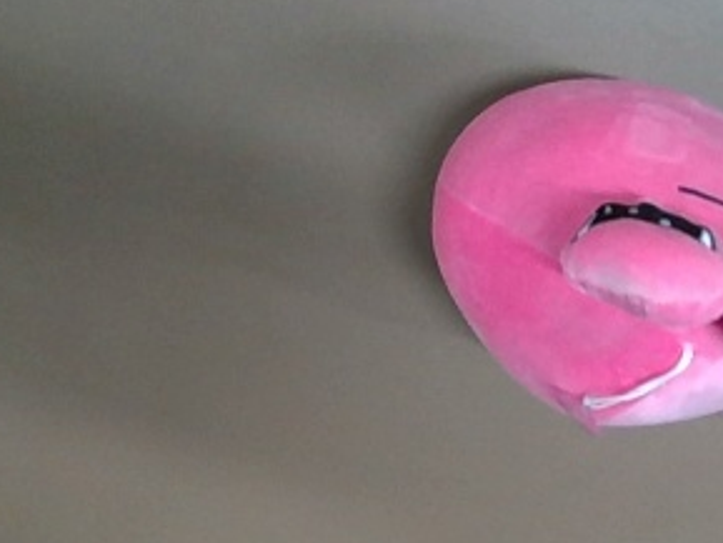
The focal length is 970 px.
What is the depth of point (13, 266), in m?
0.57
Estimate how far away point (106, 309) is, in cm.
57.5
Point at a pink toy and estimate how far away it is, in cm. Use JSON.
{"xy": [634, 256], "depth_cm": 32.6}
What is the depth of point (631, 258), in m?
0.33
